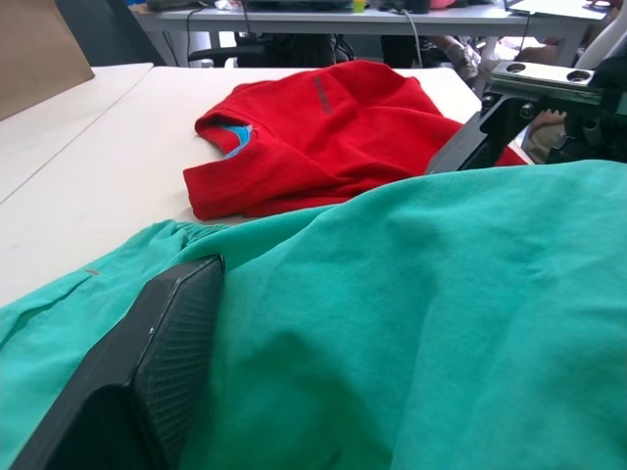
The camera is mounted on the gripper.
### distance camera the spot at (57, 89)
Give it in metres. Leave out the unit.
0.494

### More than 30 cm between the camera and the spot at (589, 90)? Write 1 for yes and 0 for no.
0

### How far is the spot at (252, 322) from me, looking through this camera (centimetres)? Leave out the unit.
8.7

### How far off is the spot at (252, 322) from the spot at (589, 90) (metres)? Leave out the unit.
0.136

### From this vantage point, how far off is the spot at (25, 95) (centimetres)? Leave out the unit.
44.4

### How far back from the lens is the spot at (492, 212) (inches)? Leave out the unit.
3.4

